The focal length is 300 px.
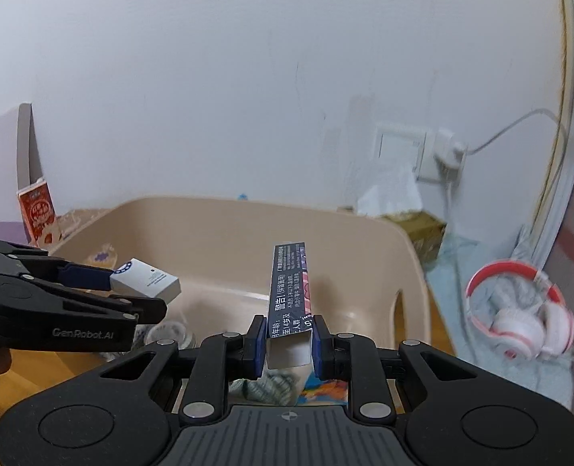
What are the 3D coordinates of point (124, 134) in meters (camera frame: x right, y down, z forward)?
(-0.328, -0.204, 0.517)

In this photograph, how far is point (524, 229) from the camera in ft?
1.609

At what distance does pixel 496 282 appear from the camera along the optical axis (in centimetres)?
41.9

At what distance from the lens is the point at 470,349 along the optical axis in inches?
13.24

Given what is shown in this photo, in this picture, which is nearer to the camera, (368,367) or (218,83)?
(368,367)

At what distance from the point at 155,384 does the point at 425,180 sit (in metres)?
0.535

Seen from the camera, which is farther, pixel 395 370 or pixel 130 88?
pixel 130 88

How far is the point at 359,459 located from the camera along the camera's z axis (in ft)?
0.132

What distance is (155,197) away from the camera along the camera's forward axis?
1.031ft

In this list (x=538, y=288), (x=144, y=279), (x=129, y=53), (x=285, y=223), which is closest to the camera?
(x=144, y=279)

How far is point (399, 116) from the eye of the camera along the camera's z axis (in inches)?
17.80

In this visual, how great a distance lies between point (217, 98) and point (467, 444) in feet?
1.764

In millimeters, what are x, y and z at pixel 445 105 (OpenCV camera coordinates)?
(270, -224, 429)

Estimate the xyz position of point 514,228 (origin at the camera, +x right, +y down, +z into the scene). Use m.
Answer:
(0.490, -0.019, 0.507)

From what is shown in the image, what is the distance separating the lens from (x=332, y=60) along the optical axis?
42.4cm

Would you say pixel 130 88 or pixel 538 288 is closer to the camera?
pixel 538 288

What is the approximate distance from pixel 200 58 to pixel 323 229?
15.13 inches

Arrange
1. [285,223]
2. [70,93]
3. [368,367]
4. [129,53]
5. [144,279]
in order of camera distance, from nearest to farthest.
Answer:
[368,367], [144,279], [285,223], [129,53], [70,93]

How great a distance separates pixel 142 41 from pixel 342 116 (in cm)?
39.8

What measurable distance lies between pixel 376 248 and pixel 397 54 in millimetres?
349

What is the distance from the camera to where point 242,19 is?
0.401 m

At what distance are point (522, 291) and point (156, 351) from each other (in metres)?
0.540

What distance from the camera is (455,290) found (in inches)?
16.20
